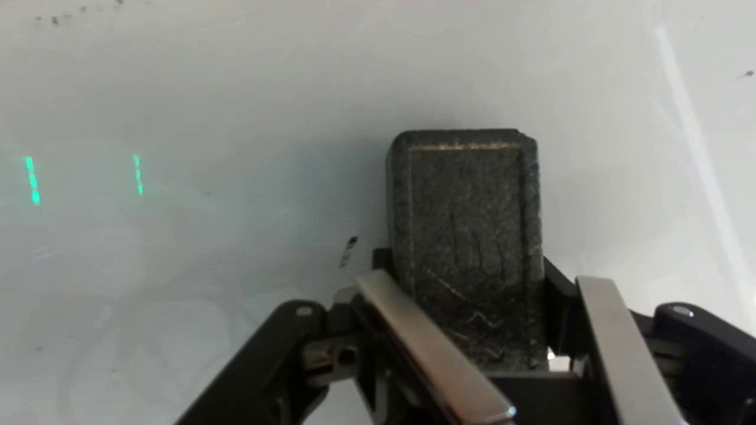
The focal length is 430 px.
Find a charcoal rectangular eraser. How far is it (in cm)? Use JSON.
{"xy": [463, 183], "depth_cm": 14.0}
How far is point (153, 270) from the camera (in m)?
0.169
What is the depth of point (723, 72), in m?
0.185
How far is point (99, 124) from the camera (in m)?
0.171
